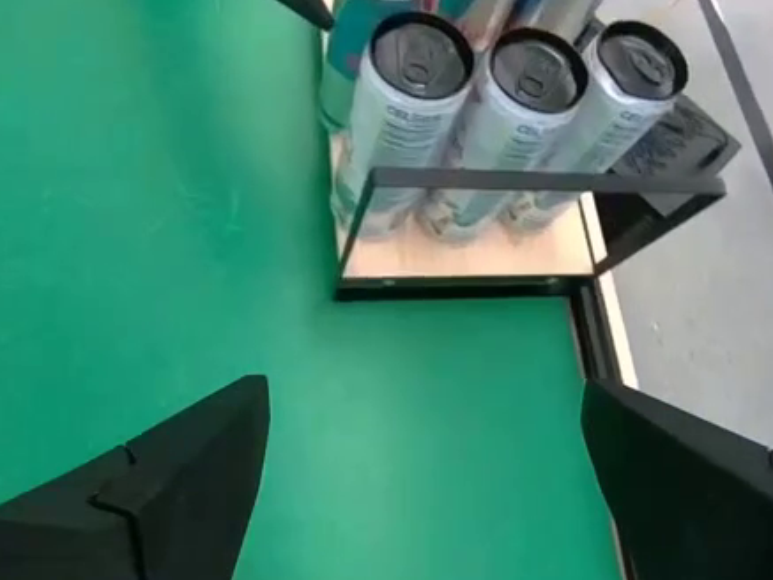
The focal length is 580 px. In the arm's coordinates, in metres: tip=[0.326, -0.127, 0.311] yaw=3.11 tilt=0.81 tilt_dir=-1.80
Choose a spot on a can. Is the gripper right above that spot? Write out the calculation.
Can: at (416, 62)
Going straight down, the gripper lands at: (297, 520)
Offset right in the picture ~ 0.031 m
Offset up in the picture ~ 0.199 m
Picture right, in the arm's axes = (cos(yaw), sin(yaw)) = (cos(3.11), sin(3.11)) = (-1.000, 0.032)
Picture up, in the arm's axes = (-sin(yaw), cos(yaw)) = (-0.032, -1.000)
Move = offset right * picture right + offset up * picture up = 0.031 * (-1.000, 0.032) + 0.199 * (-0.032, -1.000) = (-0.037, -0.198) m
Target = tip + move = (0.326, -0.127) + (-0.037, -0.198) = (0.289, -0.325) m
Length of the move = sqrt((-0.037)**2 + (-0.198)**2) = 0.201 m
Lined up (within 0.02 m)? 0.201 >= 0.02, so no
